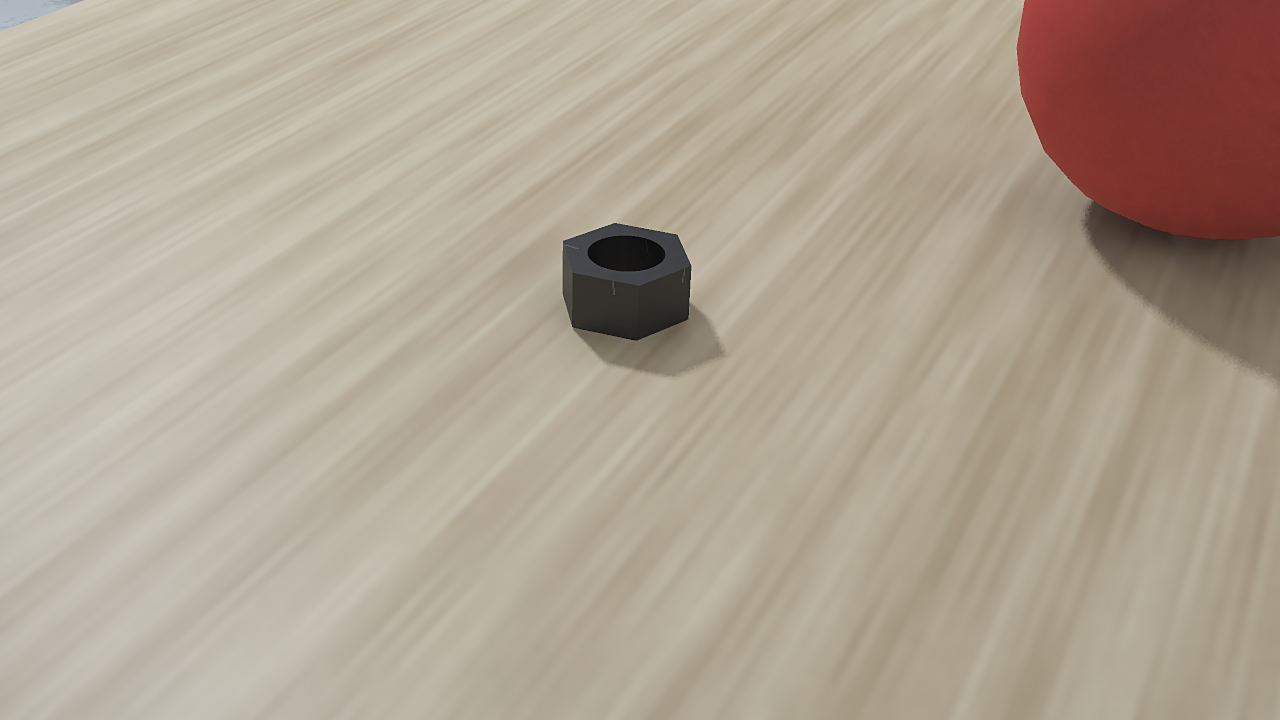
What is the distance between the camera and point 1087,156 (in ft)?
0.858

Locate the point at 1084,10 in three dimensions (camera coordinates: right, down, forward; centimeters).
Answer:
(7.4, -5.8, 25.2)

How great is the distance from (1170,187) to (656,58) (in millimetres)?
136

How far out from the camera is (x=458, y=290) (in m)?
0.253

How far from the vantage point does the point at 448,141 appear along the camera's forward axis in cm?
30.6

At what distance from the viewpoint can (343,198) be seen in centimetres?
28.2

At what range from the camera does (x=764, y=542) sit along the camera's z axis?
19.8cm

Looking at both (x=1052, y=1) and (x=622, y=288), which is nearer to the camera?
(x=622, y=288)

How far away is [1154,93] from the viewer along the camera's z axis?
0.245 m

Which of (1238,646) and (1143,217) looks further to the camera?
(1143,217)

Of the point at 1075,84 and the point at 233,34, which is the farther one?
the point at 233,34

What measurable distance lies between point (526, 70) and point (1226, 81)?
0.519 feet

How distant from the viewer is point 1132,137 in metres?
0.251

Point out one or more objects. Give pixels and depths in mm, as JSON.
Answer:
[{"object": "nut", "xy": [621, 292], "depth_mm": 237}]

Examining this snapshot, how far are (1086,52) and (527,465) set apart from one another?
0.391 feet

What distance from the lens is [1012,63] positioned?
0.356 meters

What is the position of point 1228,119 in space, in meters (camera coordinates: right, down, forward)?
(0.094, -0.038, 0.242)

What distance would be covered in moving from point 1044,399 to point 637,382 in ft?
0.204
